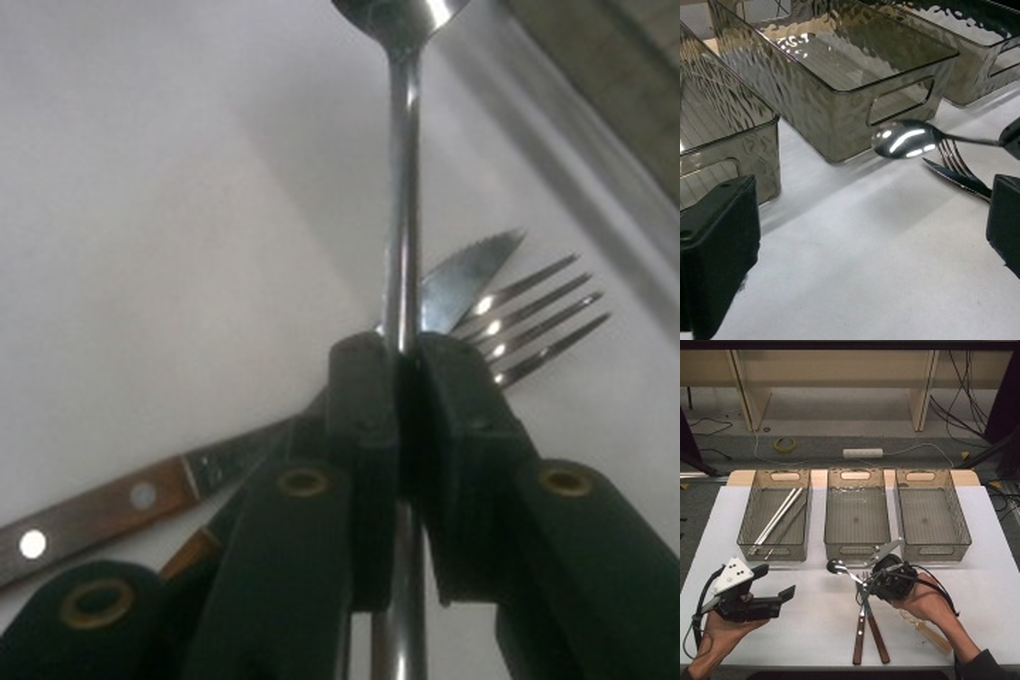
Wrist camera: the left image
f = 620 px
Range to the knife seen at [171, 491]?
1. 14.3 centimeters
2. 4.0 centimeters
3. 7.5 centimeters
1
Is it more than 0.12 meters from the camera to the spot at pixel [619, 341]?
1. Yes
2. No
1
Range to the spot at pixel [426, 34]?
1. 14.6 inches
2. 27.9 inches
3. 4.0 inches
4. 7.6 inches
3
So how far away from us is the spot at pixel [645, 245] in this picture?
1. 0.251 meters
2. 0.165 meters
2
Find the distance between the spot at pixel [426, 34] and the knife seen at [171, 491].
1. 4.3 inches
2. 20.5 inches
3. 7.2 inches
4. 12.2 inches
1
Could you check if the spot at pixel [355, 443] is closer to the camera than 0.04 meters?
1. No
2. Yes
1
